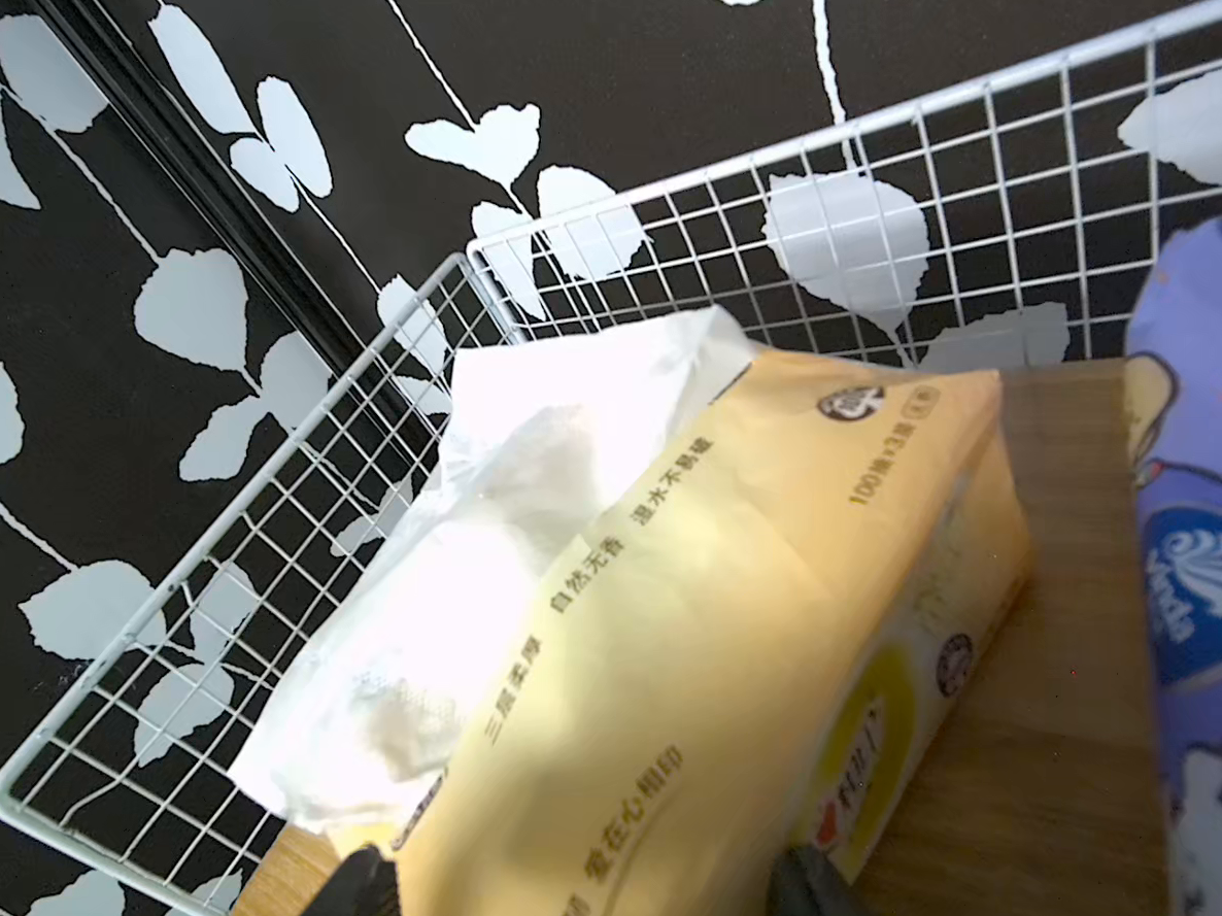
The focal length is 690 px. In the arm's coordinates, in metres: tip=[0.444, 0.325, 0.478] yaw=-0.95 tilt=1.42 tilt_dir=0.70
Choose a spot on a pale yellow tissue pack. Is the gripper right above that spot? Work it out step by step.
Pale yellow tissue pack: at (765, 620)
Where the gripper would land: (577, 872)
Offset right in the picture ≈ 0.034 m
Offset up in the picture ≈ 0.022 m
Picture right, in the arm's axes = (cos(yaw), sin(yaw)) = (cos(-0.95), sin(-0.95)) = (0.582, -0.813)
Picture up, in the arm's axes = (-sin(yaw), cos(yaw)) = (0.813, 0.582)
Move = offset right × picture right + offset up × picture up = 0.034 × (0.582, -0.813) + 0.022 × (0.813, 0.582) = (0.038, -0.015) m
Target = tip + move = (0.444, 0.325) + (0.038, -0.015) = (0.482, 0.310) m
Distance to move = √(0.038² + (-0.015)²) = 0.041 m
Lined up (within 0.02 m)? 0.041 ≥ 0.02, so no
